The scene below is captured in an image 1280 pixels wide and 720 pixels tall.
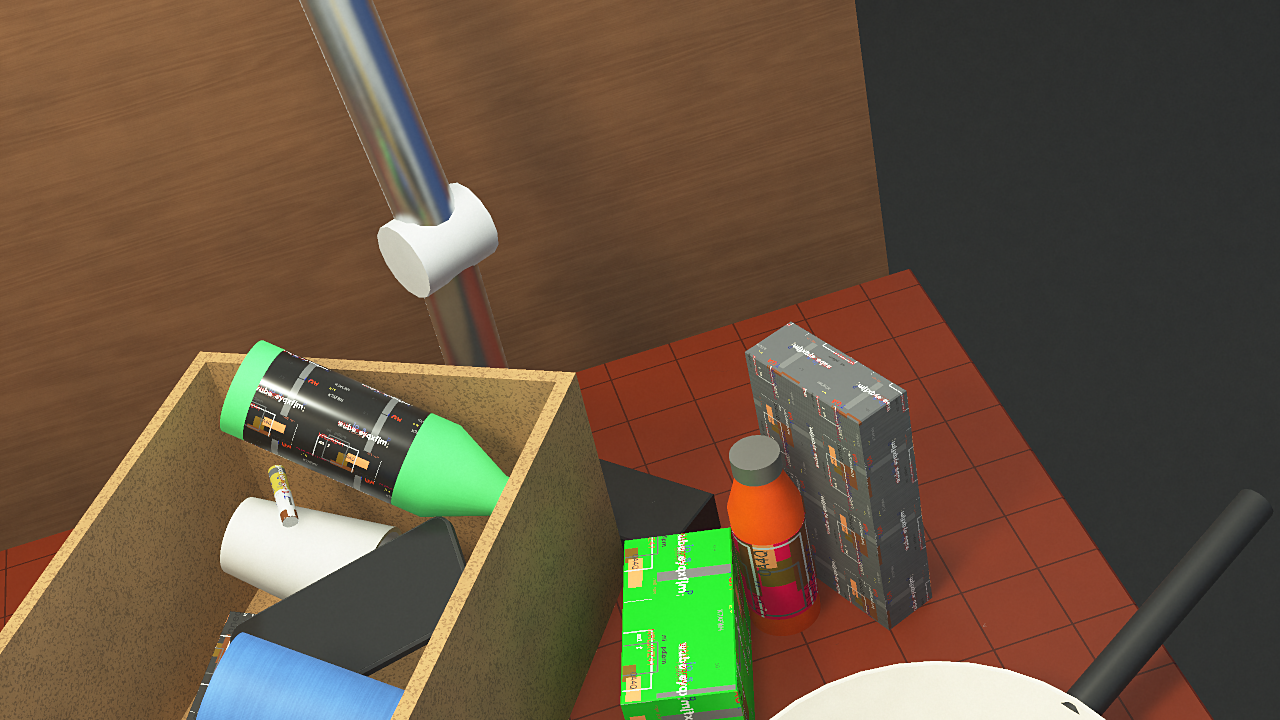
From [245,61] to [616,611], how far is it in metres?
0.46

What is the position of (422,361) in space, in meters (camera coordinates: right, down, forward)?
(-0.171, 0.001, 1.467)

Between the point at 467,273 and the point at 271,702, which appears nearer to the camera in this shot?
the point at 271,702

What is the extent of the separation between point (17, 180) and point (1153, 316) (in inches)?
67.75

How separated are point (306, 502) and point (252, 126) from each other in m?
0.27

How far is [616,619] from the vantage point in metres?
1.19

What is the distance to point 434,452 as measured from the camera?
3.581 feet

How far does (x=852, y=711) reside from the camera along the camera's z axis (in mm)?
1058

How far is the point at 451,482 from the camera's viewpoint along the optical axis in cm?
109.4

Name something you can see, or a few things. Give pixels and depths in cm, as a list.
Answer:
- phone (370,603): 109.8 cm
- bottle (771,539): 110.1 cm

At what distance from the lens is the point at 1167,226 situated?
2.73m

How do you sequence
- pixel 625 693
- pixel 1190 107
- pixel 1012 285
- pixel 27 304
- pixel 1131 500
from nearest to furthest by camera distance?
1. pixel 625 693
2. pixel 27 304
3. pixel 1131 500
4. pixel 1012 285
5. pixel 1190 107

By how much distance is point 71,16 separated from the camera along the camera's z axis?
4.050 feet

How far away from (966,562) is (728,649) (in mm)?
204

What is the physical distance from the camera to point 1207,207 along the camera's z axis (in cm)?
274.7

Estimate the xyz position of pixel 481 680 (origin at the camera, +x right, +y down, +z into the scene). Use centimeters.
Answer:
(-8.5, 17.3, 100.7)

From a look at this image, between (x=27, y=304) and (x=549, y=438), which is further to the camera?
(x=27, y=304)

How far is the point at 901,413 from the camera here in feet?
3.46
